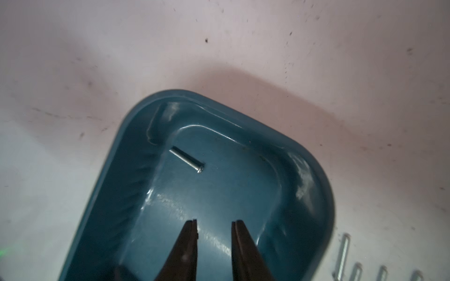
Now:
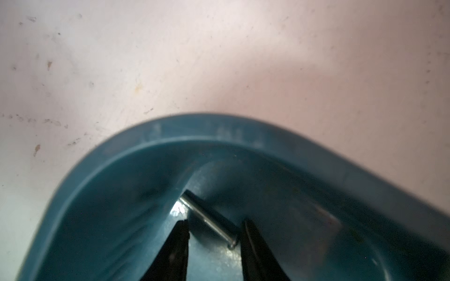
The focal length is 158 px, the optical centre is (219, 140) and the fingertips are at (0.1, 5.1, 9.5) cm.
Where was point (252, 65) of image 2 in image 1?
[204, 75]
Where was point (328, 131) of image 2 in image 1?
[244, 105]
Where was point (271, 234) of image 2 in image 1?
[219, 161]
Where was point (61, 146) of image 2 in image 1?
[98, 131]
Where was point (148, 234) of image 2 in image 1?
[151, 175]
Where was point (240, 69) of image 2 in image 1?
[199, 77]
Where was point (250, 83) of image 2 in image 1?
[204, 84]
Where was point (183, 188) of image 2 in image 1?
[170, 145]
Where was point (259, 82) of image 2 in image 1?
[208, 83]
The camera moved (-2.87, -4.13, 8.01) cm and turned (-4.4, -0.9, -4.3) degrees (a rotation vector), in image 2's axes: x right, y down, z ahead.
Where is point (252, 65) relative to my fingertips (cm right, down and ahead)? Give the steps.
Match in image 1: (204, 75)
Lens distortion: small
Corrected for the turn = (204, 75) rotated by (4.4, 0.9, 4.3) degrees = (212, 60)
Shift in x = 212 - 252 = -40 px
Pixels from centre = 212 - 219 = -7 px
Depth = (focal length * move right - pixels from centre * move ahead) / shift = (158 * (-2.87) - (-7) * 8.01) / (-40) = (-453.46 - (-56.07)) / (-40) = -397.39 / (-40) = 9.9 cm
Right of the camera ≈ 2.1 cm
Down from the camera ≈ -4.4 cm
Offset = (right, down, depth) - fingertips = (2.1, -4.4, 9.9) - (0.1, 5.1, 9.5) = (2.0, -9.5, 0.4) cm
Between the fingers? no
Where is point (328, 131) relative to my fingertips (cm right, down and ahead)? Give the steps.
Match in image 1: (244, 105)
Lens distortion: small
Corrected for the turn = (244, 105) rotated by (4.4, 0.9, 4.3) degrees = (250, 94)
Shift in x = 250 - 328 = -78 px
Pixels from centre = 250 - 219 = 31 px
Depth = (focal length * move right - pixels from centre * move ahead) / shift = (158 * (-2.87) - 31 * 8.01) / (-78) = (-453.46 - 248.31) / (-78) = -701.77 / (-78) = 9.0 cm
Right of the camera = (x - centre x) * depth / focal length = (328 - 219) * 9.0 / 158 = 6.2 cm
Down from the camera = (y - centre y) * depth / focal length = (131 - 140) * 9.0 / 158 = -0.5 cm
Offset = (right, down, depth) - fingertips = (6.2, -0.5, 9.0) - (0.1, 5.1, 9.5) = (6.1, -5.6, -0.5) cm
Between the fingers? no
